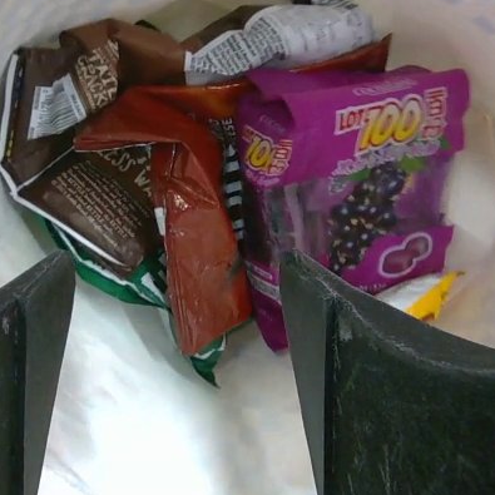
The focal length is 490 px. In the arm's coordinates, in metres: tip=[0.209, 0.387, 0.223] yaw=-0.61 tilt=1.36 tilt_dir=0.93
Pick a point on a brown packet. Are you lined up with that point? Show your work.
Brown packet: at (209, 291)
Where the gripper would land if lowered straight down: (144, 354)
Error right in the image ≈ 0.037 m
Error up in the image ≈ 0.034 m
Image right, in the arm's axes = (cos(yaw), sin(yaw)) = (cos(-0.61), sin(-0.61)) = (0.820, -0.573)
Image up, in the arm's axes = (-sin(yaw), cos(yaw)) = (0.573, 0.820)
Move = error right × image right + error up × image up = 0.037 × (0.820, -0.573) + 0.034 × (0.573, 0.820) = (0.050, 0.007) m
Goal = tip + move = (0.209, 0.387) + (0.050, 0.007) = (0.259, 0.394) m
Length of the move = √(0.050² + 0.007²) = 0.050 m
Lined up (within 0.02 m)? 0.050 ≥ 0.02, so no
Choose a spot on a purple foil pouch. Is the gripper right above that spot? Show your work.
Purple foil pouch: at (345, 153)
Where the gripper would land if lowered straight down: (144, 354)
Error right in the image ≈ 0.108 m
Error up in the image ≈ 0.101 m
Image right, in the arm's axes = (cos(yaw), sin(yaw)) = (cos(-0.61), sin(-0.61)) = (0.820, -0.573)
Image up, in the arm's axes = (-sin(yaw), cos(yaw)) = (0.573, 0.820)
Move = error right × image right + error up × image up = 0.108 × (0.820, -0.573) + 0.101 × (0.573, 0.820) = (0.146, 0.021) m
Goal = tip + move = (0.209, 0.387) + (0.146, 0.021) = (0.355, 0.408) m
Length of the move = √(0.146² + 0.021²) = 0.148 m
Lined up (within 0.02 m)? 0.148 ≥ 0.02, so no
